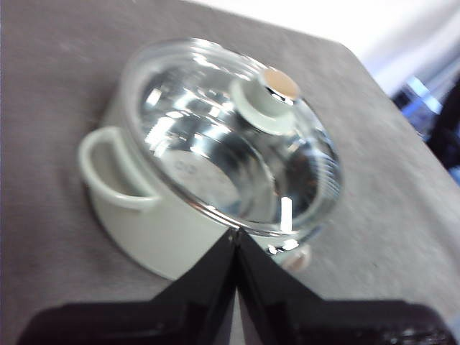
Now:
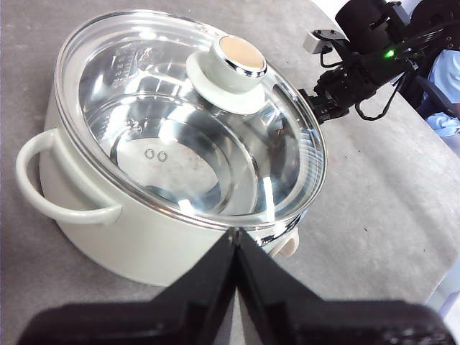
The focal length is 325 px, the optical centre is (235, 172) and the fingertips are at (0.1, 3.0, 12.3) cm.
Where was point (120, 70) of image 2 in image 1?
[173, 87]
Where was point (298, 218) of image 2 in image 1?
[312, 235]
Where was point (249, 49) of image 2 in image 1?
[287, 80]
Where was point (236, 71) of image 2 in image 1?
[273, 96]
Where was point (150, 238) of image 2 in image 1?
[178, 230]
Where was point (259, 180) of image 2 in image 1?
[277, 198]
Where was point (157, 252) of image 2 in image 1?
[181, 245]
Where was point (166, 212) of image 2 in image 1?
[197, 207]
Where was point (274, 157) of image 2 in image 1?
[293, 179]
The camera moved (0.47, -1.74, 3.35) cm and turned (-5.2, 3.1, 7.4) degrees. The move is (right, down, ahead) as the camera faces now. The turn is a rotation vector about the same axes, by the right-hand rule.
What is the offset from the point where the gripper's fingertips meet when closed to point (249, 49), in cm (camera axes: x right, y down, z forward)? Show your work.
In image 1: (287, 80)
Lens distortion: small
Corrected for the turn = (287, 80) rotated by (5.2, -3.1, -7.4) degrees = (256, 43)
Shift in x = 256 - 249 = 7 px, too small to triangulate
Depth ≈ 25.9 cm
Right of the camera = (x - centre x) * depth / focal length = (249 - 235) * 25.9 / 325 = 1.1 cm
Down from the camera = (y - centre y) * depth / focal length = (49 - 172) * 25.9 / 325 = -9.8 cm
Offset = (right, down, depth) - fingertips = (1.1, -9.8, 25.9) - (0.1, 3.0, 12.3) = (1.0, -12.8, 13.6) cm
Between the fingers? no
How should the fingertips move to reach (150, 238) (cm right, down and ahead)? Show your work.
In image 1: (178, 230)
Lens distortion: small
Corrected for the turn = (178, 230) rotated by (5.2, -3.1, -7.4) degrees = (167, 208)
Shift in y = 208 - 238 = -30 px
Pixels from centre = 208 - 172 = 36 px
Depth = (focal length * move down - pixels from centre * move ahead) / shift = (325 * (-1.74) - 36 * 3.35) / (-30) = (-565.5 - 120.6) / (-30) = -686.1 / (-30) = 22.9 cm
Right of the camera = (x - centre x) * depth / focal length = (150 - 235) * 22.9 / 325 = -6.0 cm
Down from the camera = (y - centre y) * depth / focal length = (238 - 172) * 22.9 / 325 = 4.7 cm
Offset = (right, down, depth) - fingertips = (-6.0, 4.7, 22.9) - (0.1, 3.0, 12.3) = (-6.1, 1.7, 10.6) cm
Between the fingers? no
